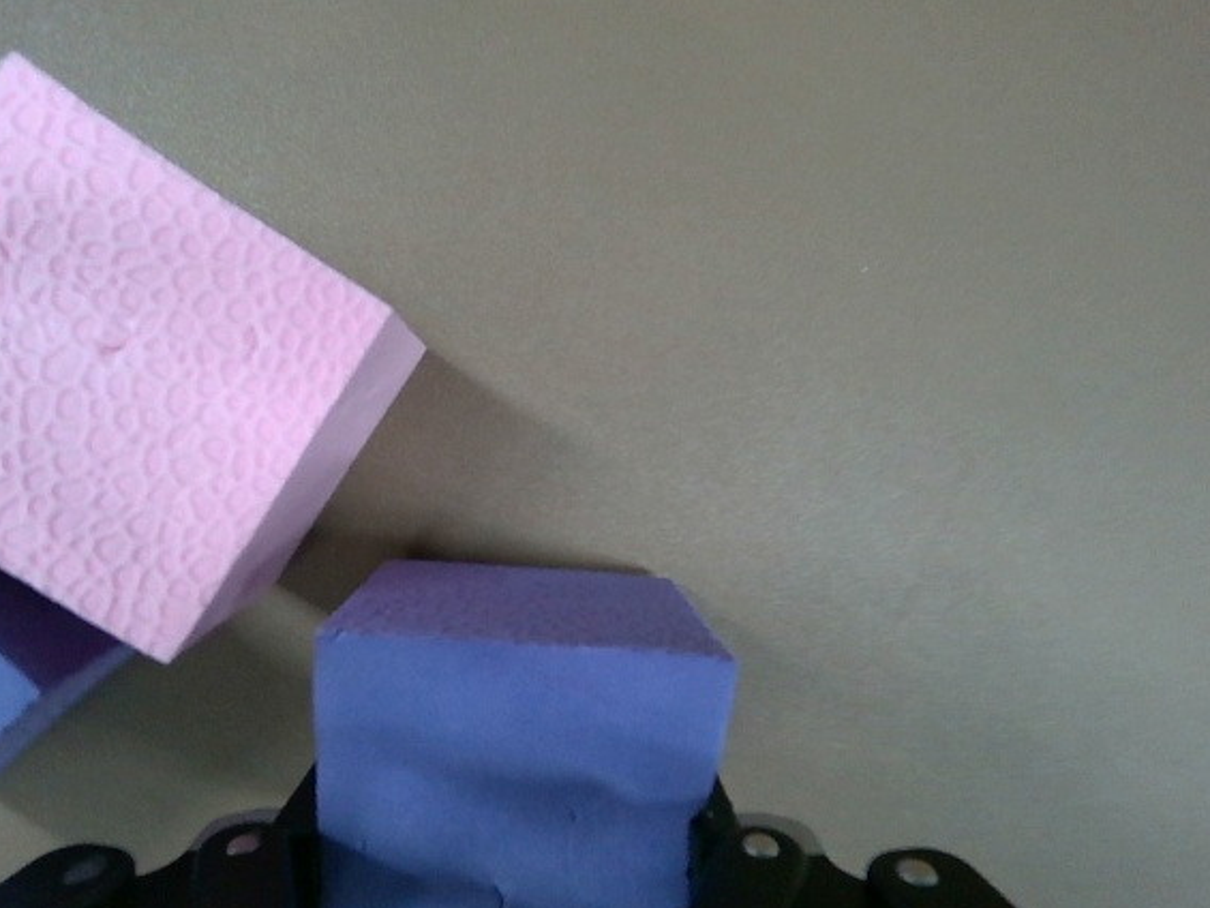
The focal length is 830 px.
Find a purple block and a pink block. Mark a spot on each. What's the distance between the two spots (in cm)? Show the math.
Purple block: pixel (523, 720), depth: about 12.0 cm
Pink block: pixel (131, 388), depth: about 11.2 cm
Offset across the image: about 7.1 cm
Depth offset = 12.0 - 11.2 = 0.8 cm
Distance = sqrt(offset across the image^2 + depth offset^2) = sqrt(7.1^2 + 0.8^2) = 7.1 cm
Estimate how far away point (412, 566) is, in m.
0.171
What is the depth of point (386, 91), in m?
0.171
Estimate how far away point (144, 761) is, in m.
0.175
